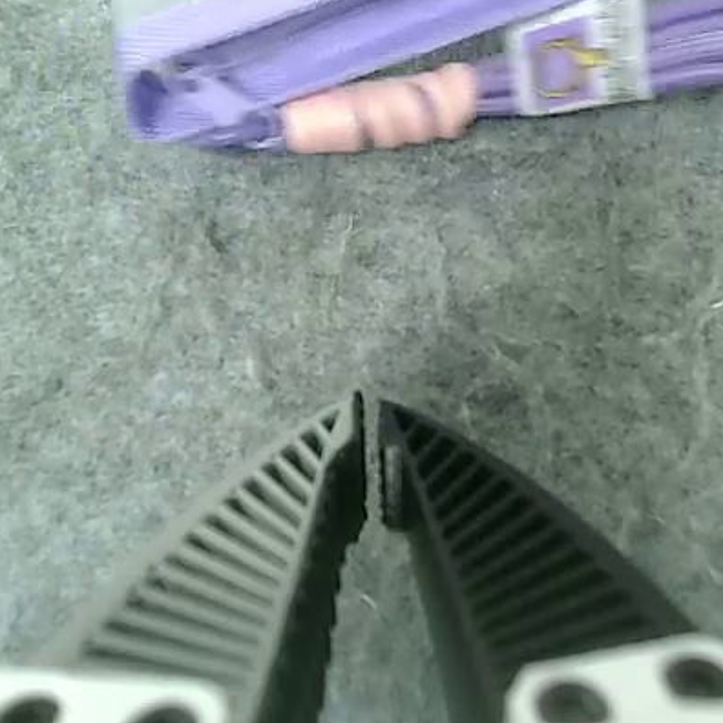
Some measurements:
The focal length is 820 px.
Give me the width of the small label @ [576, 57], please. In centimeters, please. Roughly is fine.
3 centimeters
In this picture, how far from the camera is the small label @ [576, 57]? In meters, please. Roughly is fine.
0.18 meters
